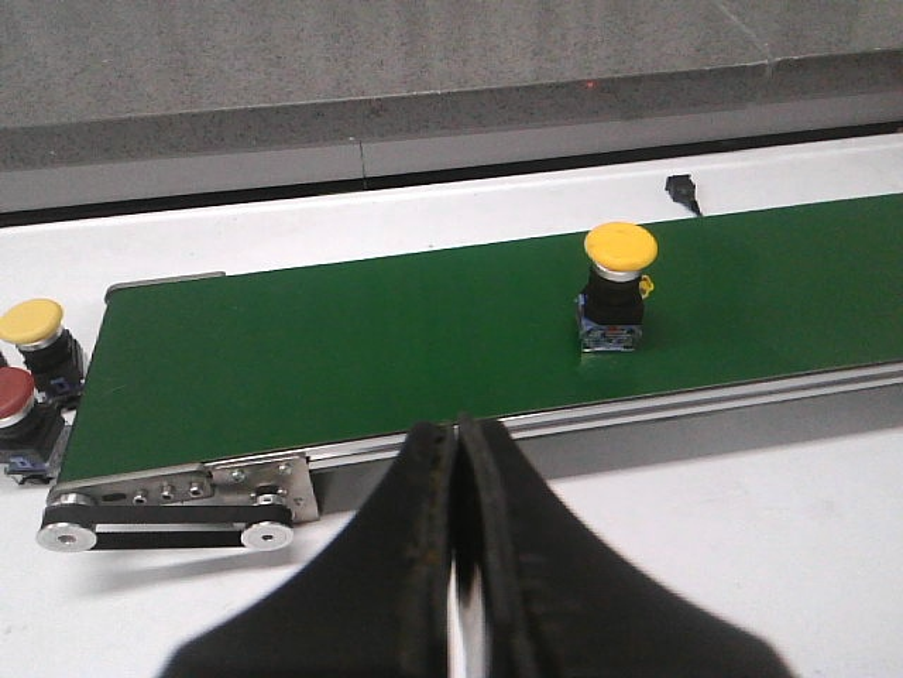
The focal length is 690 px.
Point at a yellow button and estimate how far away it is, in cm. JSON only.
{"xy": [33, 321], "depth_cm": 43.9}
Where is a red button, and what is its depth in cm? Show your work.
Pixel: (17, 382)
Opposite edges: (17, 369), (17, 413)
Size in the image = 413 - 369 = 44 px
Real size: about 2.7 cm
Distance = focal length * real size / size in the image = 690 * 2.7 / 44 = 42.3 cm
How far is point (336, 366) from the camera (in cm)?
41.4
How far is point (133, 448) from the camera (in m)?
0.375
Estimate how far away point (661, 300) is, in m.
0.444
